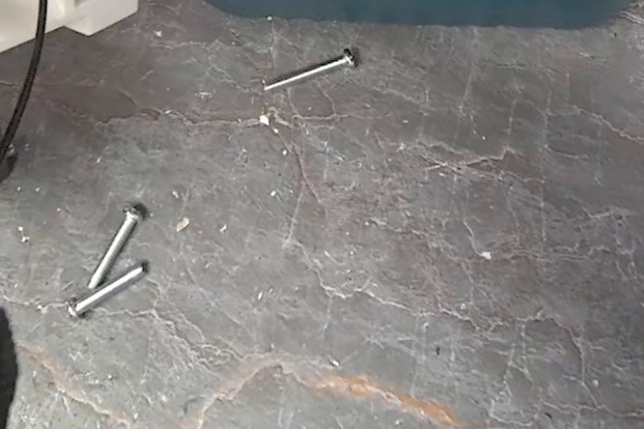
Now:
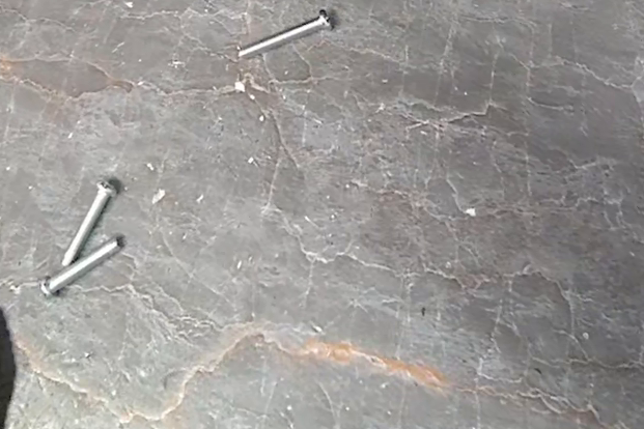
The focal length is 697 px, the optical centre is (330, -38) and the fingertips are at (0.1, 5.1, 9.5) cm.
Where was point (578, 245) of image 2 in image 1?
[590, 293]
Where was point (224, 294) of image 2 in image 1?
[244, 324]
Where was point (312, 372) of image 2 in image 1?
[328, 405]
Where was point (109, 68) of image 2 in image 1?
[137, 96]
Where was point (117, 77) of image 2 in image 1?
[145, 104]
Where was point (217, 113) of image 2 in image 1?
[241, 145]
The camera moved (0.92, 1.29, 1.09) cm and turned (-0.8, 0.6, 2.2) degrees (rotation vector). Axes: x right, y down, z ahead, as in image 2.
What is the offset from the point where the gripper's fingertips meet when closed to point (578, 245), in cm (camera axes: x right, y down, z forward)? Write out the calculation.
In image 1: (590, 293)
Lens distortion: small, but non-square pixels can throw off triangulation
Depth by eye ≈ 26.4 cm
Right of the camera ≈ 9.4 cm
Down from the camera ≈ 10.1 cm
Offset = (right, down, depth) - fingertips = (9.4, 10.1, 26.4) - (0.1, 5.1, 9.5) = (9.3, 5.0, 16.9) cm
Is that point where the fingertips would close? no
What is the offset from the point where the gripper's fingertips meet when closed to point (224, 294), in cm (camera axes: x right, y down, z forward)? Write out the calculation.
In image 1: (244, 324)
Lens distortion: small
With the camera's turn undone = (244, 324) rotated by (0.8, -0.6, -2.2) degrees = (251, 315)
Shift in x = 251 - 224 = 27 px
Pixels from centre = 251 - 330 = -79 px
Depth = (focal length · move right - pixels from centre · move ahead) / shift = (697 · 0.92 - (-79) · 1.09) / 27 = (641.24 - (-86.11)) / 27 = 727.35 / 27 = 26.9 cm
Right of the camera ≈ -4.1 cm
Down from the camera ≈ 12.0 cm
Offset = (right, down, depth) - fingertips = (-4.1, 12.0, 26.9) - (0.1, 5.1, 9.5) = (-4.2, 6.9, 17.4) cm
Is that point where the fingertips would close? no
